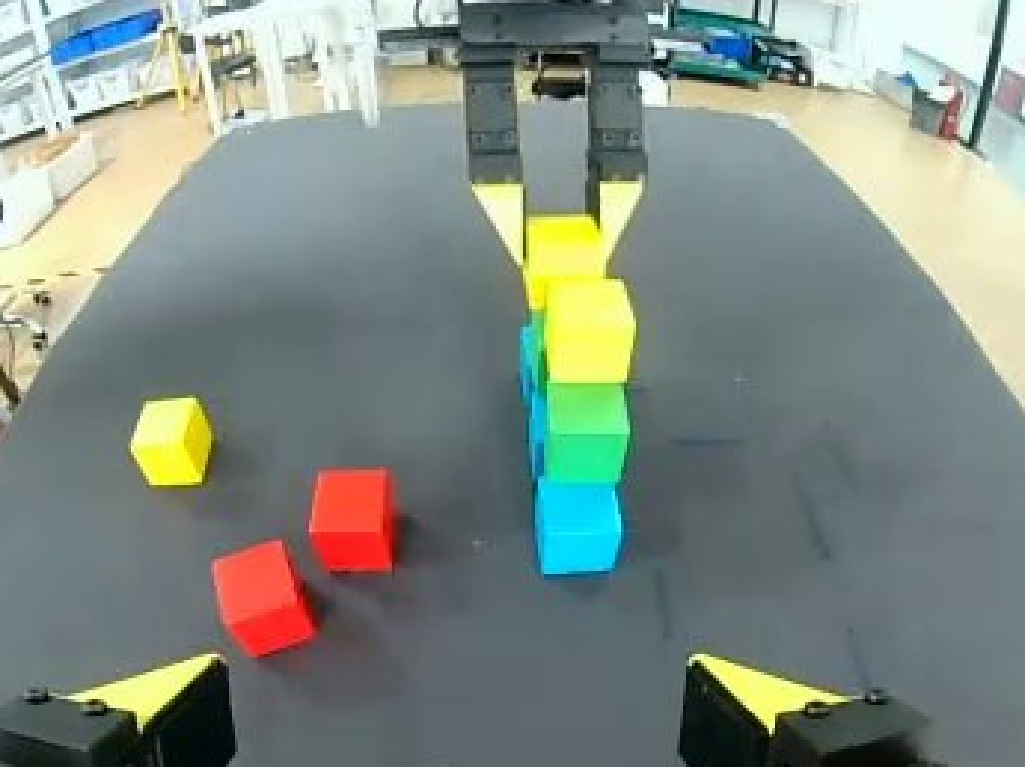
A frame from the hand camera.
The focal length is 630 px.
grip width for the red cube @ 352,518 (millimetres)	33
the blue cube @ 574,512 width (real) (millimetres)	33
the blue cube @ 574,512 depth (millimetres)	238
